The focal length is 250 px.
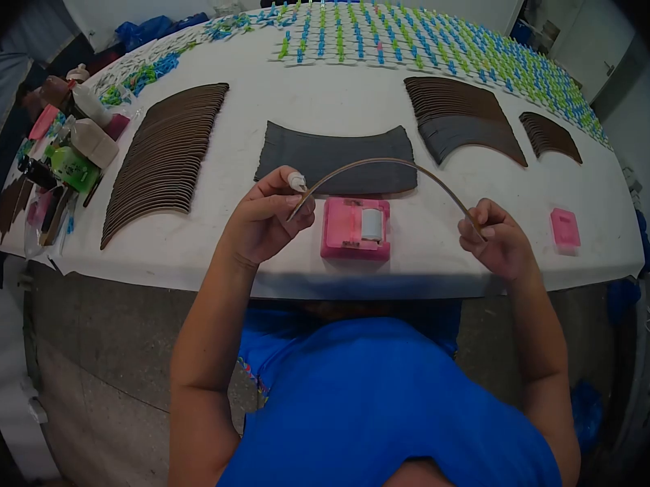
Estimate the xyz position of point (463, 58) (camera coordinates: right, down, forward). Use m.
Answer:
(0.485, -0.644, 0.580)

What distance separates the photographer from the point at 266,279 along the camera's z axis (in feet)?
1.433

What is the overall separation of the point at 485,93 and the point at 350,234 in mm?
638

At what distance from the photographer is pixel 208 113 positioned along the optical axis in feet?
1.679

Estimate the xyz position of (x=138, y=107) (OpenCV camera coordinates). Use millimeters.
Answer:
(-631, -465, 569)

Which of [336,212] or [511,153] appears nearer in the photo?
[336,212]

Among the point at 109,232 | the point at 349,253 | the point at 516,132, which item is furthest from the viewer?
the point at 516,132

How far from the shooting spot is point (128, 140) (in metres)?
0.521

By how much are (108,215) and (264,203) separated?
1.681 ft

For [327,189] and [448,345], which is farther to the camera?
[448,345]

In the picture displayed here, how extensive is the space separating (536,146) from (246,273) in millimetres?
784

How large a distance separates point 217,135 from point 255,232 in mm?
358

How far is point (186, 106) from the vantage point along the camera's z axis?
20.85 inches

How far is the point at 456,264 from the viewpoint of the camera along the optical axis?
0.405 m

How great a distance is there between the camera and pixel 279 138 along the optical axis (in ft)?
1.576

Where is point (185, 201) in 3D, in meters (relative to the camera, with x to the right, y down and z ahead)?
(-0.283, -0.085, 0.444)

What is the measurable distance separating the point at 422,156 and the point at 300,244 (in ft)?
1.001

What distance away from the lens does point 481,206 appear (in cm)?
28.3

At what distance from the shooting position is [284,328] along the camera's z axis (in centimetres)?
53.9

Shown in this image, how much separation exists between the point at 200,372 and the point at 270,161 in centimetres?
39.0

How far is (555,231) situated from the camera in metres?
0.405

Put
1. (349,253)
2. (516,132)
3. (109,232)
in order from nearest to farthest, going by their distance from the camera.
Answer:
(349,253) < (109,232) < (516,132)

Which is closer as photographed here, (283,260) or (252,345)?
(283,260)
